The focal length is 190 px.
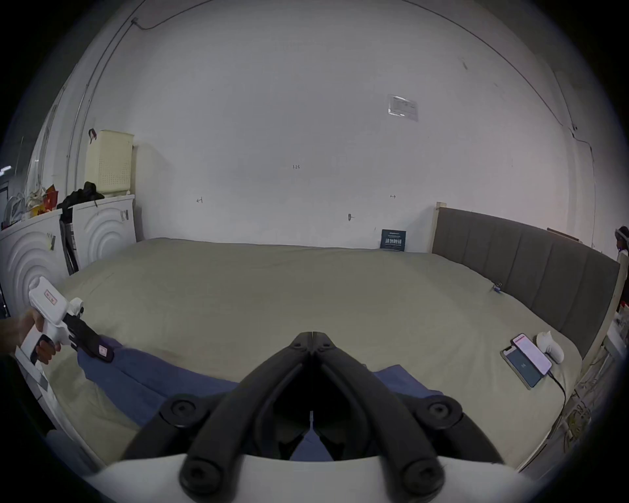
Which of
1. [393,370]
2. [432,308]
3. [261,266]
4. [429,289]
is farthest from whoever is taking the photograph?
[261,266]

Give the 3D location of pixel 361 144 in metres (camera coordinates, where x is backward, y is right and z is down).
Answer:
(-0.979, 0.282, -0.648)

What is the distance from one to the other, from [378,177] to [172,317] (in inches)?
46.57

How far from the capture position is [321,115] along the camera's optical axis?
921 mm

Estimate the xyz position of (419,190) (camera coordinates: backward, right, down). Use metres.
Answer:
(-1.061, 0.694, -0.406)

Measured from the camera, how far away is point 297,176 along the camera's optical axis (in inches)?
40.54

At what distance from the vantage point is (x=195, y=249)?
35.37 inches

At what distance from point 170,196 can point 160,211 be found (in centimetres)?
14.8

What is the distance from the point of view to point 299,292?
0.54 m

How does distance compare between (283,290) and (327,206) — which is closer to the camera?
(283,290)

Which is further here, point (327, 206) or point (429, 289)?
point (327, 206)

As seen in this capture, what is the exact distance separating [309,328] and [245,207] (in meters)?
0.92

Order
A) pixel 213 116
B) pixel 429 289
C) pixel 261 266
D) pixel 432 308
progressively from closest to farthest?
1. pixel 432 308
2. pixel 429 289
3. pixel 261 266
4. pixel 213 116

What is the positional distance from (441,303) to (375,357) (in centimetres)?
32.2

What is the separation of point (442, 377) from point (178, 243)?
4.548 feet

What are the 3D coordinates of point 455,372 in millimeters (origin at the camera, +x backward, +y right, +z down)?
(-241, 272, 234)

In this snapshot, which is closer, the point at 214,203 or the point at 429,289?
the point at 429,289

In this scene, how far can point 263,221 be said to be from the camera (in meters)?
1.10

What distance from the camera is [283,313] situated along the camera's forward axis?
1.422 feet

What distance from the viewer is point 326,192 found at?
1.06m

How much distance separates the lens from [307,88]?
0.86 m

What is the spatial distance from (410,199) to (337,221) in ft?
1.68

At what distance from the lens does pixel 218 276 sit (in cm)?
60.3
